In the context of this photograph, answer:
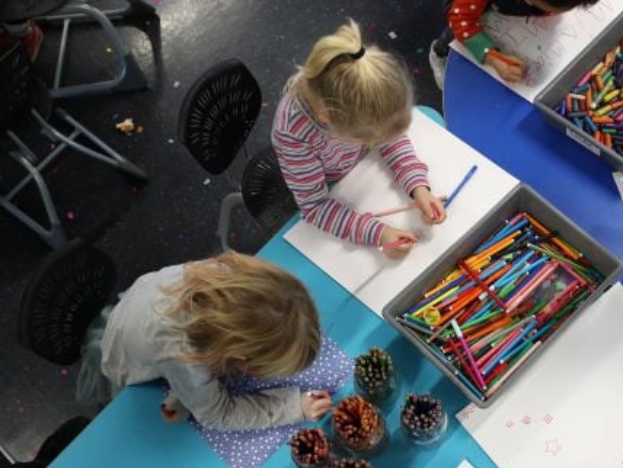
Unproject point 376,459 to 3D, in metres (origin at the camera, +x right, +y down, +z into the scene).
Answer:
(0.13, 0.46, 1.44)

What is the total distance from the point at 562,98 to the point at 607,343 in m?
0.64

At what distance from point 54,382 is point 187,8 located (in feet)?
5.67

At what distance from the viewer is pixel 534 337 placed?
144 cm

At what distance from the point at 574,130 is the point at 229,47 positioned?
1.94 m

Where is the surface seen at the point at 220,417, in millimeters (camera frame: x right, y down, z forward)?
(-183, 377, 1488)

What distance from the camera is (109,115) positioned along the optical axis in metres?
3.12

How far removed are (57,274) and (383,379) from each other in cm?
83

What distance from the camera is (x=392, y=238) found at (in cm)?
159

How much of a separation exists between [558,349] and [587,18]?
3.12ft

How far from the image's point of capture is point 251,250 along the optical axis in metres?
2.72

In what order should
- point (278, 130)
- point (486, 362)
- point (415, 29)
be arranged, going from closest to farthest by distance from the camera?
point (486, 362) → point (278, 130) → point (415, 29)

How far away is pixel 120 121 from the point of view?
310cm

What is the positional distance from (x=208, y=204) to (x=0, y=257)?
82 centimetres

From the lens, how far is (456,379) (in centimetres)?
135

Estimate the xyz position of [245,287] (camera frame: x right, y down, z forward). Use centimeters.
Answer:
(-12, 10, 135)

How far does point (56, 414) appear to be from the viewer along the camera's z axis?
260 cm

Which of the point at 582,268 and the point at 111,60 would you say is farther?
the point at 111,60

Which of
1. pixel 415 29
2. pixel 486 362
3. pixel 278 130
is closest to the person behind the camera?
pixel 486 362

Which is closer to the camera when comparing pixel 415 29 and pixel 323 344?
pixel 323 344

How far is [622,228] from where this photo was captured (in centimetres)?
157

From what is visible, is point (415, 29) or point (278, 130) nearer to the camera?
point (278, 130)

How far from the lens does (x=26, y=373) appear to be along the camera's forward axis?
2689 millimetres
